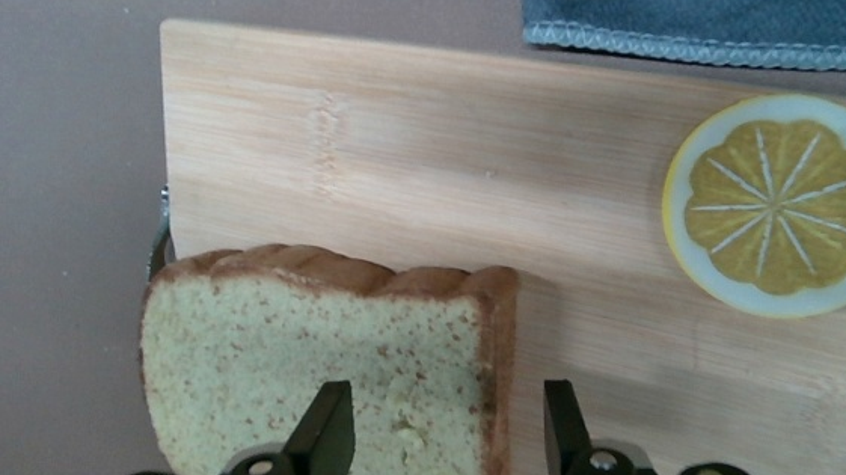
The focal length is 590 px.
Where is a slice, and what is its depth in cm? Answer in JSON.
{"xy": [789, 195], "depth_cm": 14.7}
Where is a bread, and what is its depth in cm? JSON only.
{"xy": [246, 330], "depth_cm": 19.9}
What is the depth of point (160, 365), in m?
0.217
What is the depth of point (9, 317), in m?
0.284
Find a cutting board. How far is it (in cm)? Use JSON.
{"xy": [389, 154], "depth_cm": 18.5}
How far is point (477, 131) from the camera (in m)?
0.173
